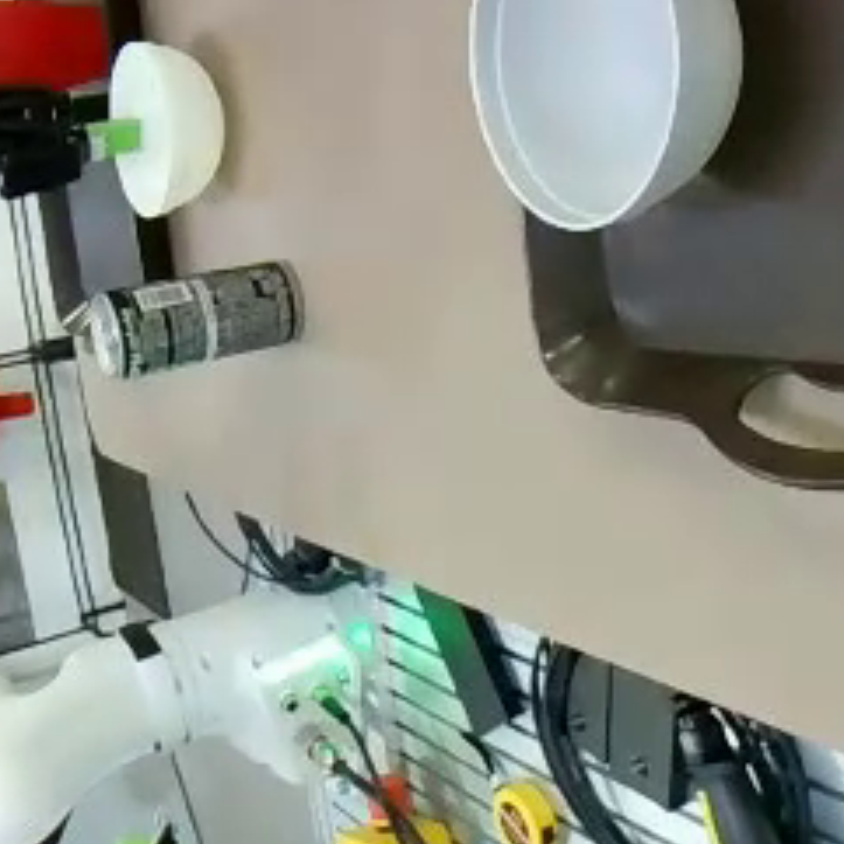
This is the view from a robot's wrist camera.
Operator: Would you say the bowl located at (607, 26) or the can located at (239, 309) is farther from the camera? Answer in JSON.
Robot: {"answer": "can"}
Operator: With the gripper opened to 3 in, will the can located at (239, 309) fit between the fingers? Answer in JSON.
Robot: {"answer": true}
Operator: In the real world, how long is the can located at (239, 309)? Report lengths in inches. A rough figure will do. Answer in JSON.
Robot: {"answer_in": 5}
